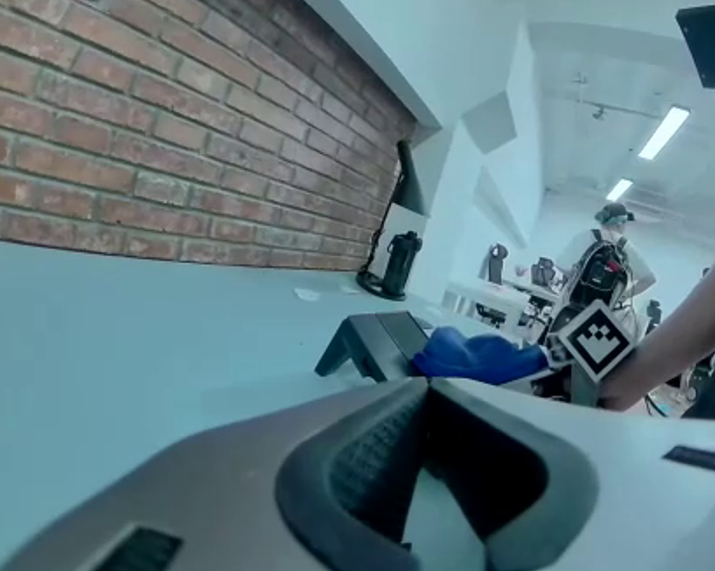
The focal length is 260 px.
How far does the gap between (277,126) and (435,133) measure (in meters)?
0.664

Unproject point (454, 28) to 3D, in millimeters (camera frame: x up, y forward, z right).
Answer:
(961, 667, 309)

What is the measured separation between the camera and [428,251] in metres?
1.084

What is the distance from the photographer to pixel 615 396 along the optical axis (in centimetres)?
19.2

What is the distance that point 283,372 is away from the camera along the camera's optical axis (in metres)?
0.350

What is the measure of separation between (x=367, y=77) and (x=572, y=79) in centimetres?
284.6

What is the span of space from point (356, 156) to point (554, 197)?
5015 mm

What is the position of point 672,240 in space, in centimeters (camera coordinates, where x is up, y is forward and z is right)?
(61.0, 270.4, 574.5)

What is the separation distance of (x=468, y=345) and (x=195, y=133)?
0.645 metres

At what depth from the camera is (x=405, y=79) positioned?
0.654m

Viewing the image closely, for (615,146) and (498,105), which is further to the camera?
(615,146)

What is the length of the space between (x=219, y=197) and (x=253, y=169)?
0.105 meters

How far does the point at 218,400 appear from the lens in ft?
0.881

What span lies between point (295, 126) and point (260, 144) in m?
0.112

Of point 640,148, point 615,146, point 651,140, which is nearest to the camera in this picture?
point 651,140

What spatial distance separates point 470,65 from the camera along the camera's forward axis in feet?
2.667

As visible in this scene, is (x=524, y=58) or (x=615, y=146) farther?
(x=615, y=146)

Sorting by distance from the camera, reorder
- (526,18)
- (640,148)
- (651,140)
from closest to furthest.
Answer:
1. (526,18)
2. (651,140)
3. (640,148)

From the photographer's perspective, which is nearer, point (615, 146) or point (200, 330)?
point (200, 330)

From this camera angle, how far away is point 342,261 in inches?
38.82

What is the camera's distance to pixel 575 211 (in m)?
3.703

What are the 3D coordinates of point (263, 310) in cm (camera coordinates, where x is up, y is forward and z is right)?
(-4.8, 50.1, -17.3)

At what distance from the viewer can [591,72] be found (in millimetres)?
1450
